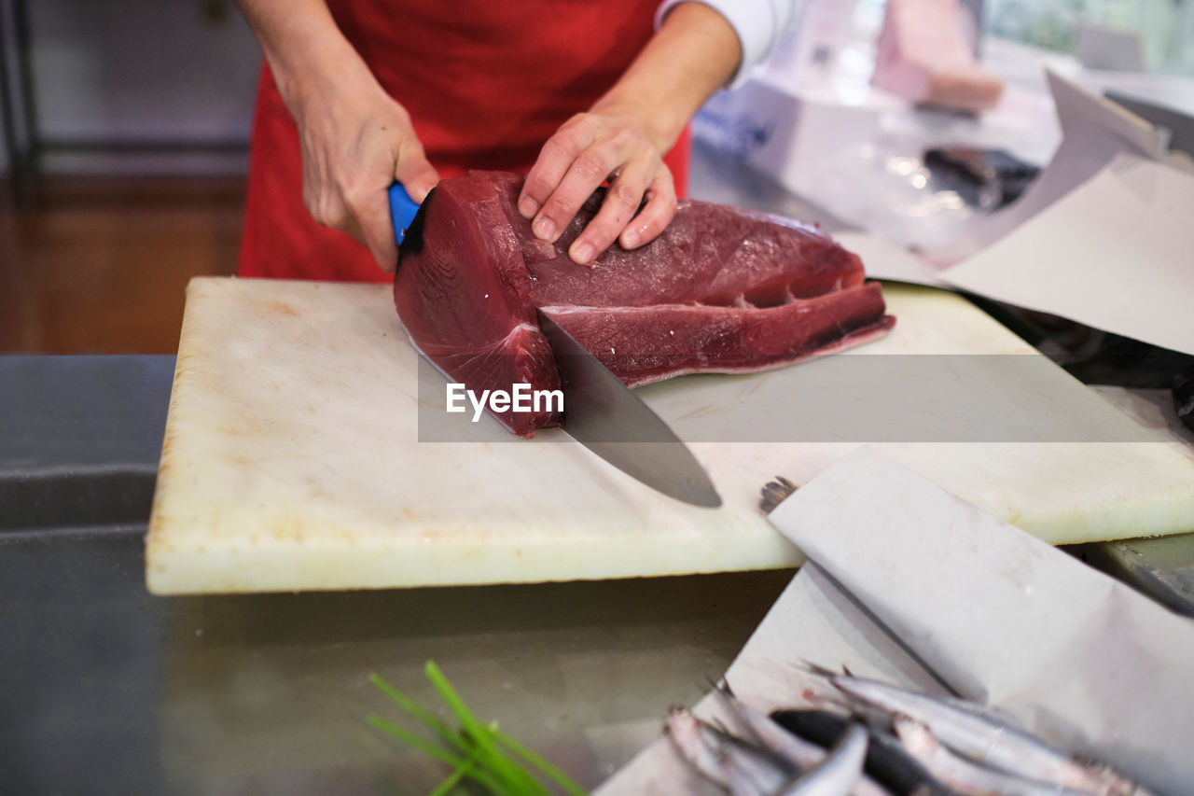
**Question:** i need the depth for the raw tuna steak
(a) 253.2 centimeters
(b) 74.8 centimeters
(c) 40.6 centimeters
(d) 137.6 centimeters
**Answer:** (b) 74.8 centimeters

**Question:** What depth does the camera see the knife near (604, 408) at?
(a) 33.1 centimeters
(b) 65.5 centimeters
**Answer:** (b) 65.5 centimeters

